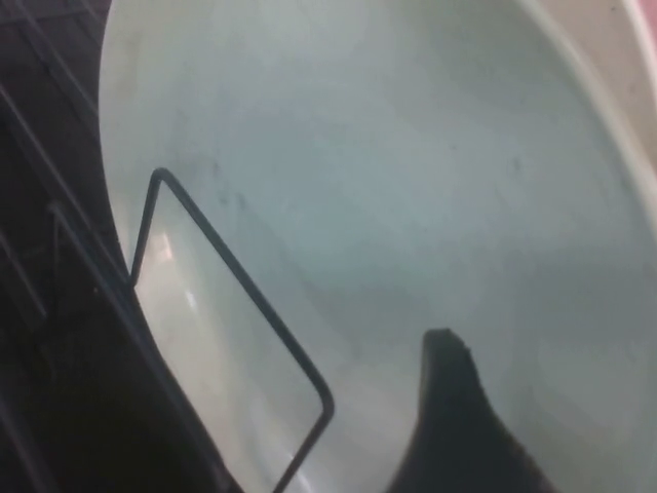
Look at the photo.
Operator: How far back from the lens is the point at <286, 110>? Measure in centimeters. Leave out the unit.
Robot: 15.0
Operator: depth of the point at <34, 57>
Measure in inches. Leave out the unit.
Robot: 11.0
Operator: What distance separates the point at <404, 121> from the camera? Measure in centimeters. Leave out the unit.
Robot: 12.6
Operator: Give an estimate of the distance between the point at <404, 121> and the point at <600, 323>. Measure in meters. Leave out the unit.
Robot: 0.053
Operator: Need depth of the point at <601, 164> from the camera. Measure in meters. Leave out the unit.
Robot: 0.096
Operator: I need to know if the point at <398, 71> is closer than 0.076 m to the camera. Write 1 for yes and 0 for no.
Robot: 0
